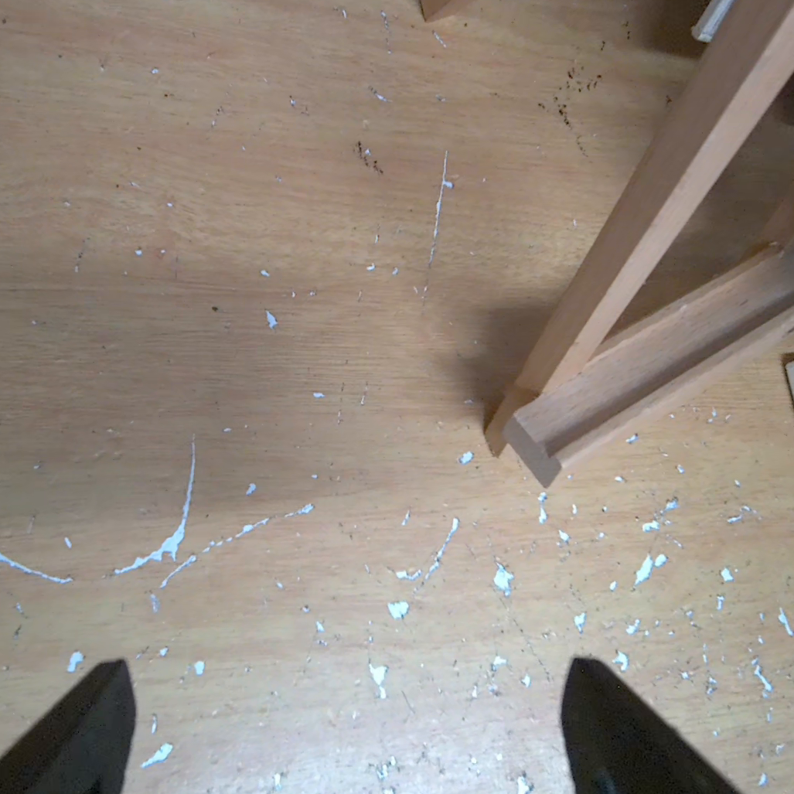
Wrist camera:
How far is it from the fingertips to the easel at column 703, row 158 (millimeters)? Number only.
154
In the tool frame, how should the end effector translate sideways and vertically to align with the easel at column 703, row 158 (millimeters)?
right: 98; up: 78
